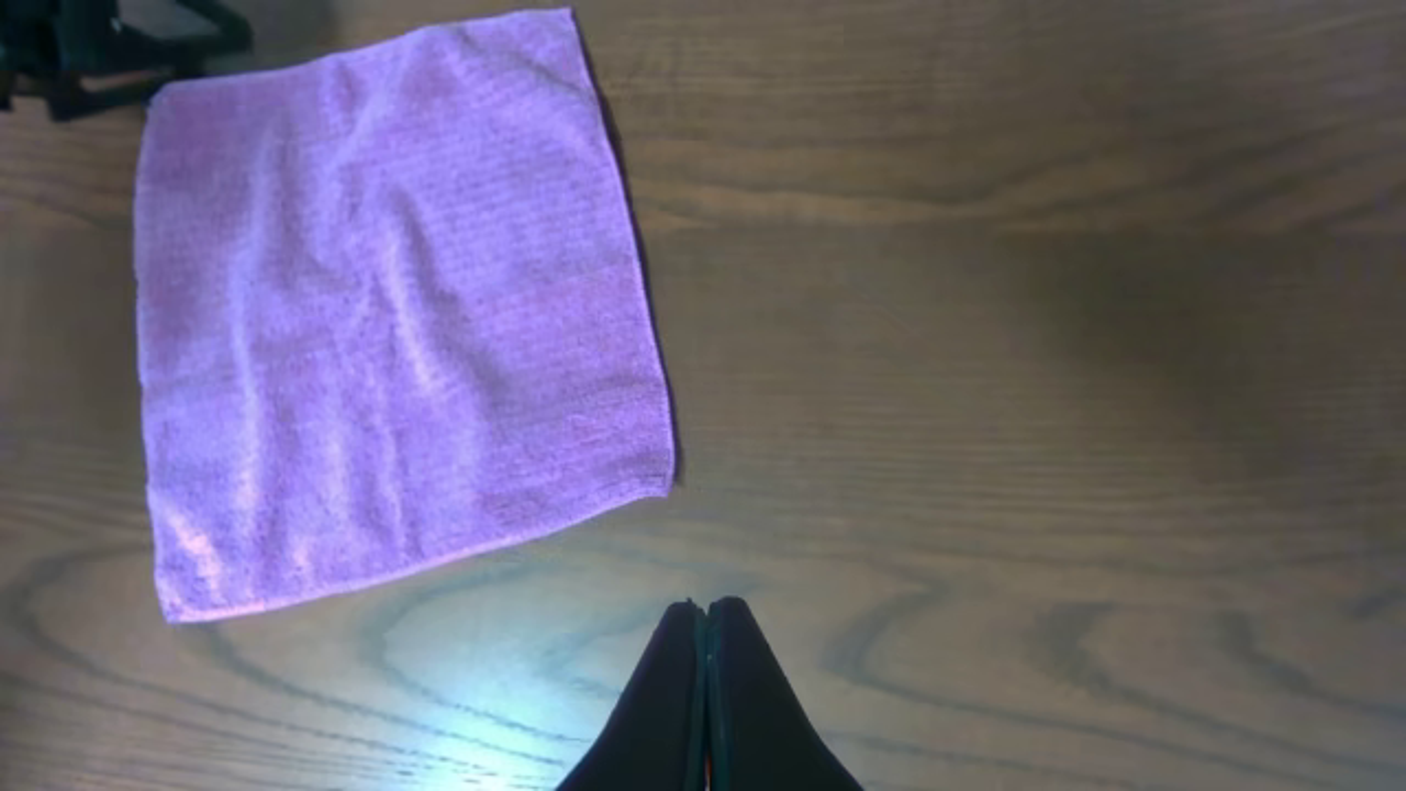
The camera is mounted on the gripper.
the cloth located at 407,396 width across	29.0 cm.
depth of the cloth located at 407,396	37.5 cm.
